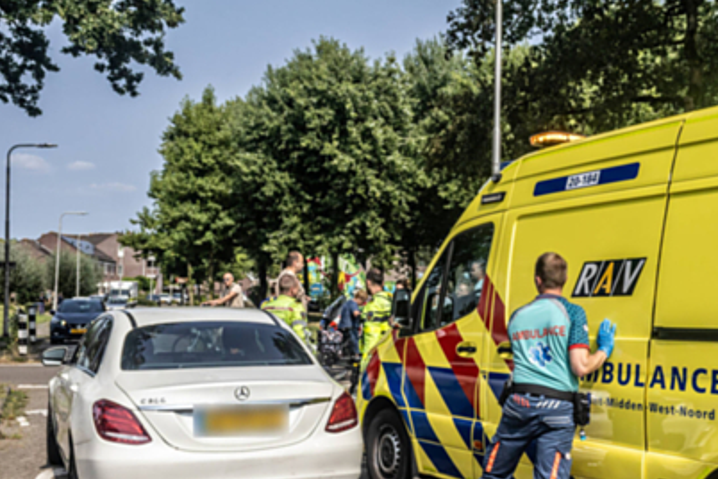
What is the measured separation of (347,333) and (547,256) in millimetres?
11279

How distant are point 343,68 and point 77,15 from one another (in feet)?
49.3

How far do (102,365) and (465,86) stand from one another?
15.9m

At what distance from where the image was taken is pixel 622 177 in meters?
4.79

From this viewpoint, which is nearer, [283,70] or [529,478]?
[529,478]

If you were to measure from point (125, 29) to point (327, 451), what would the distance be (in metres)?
14.1

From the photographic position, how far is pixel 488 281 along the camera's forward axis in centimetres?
583

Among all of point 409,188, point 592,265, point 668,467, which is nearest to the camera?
point 668,467

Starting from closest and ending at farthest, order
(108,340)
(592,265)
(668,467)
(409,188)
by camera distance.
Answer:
(668,467) < (592,265) < (108,340) < (409,188)

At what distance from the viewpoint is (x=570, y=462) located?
4.52 m

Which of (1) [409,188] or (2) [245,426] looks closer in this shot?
(2) [245,426]

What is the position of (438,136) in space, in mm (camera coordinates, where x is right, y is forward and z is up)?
(1840, 20245, 2346)

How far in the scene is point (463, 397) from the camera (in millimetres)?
5780

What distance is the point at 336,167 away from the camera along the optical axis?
28.9 m

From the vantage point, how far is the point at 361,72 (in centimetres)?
3082

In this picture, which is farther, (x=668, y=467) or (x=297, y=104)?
(x=297, y=104)

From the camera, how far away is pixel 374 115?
3010 centimetres

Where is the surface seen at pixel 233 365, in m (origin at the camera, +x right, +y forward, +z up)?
(-0.80, 5.71, -0.81)

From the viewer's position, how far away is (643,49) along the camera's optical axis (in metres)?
17.4

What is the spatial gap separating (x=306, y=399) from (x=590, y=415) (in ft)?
5.72

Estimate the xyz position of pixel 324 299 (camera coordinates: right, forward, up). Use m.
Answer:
(-1.08, 27.96, -1.91)

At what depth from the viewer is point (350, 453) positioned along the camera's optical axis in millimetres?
5406

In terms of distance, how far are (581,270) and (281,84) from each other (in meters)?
27.9
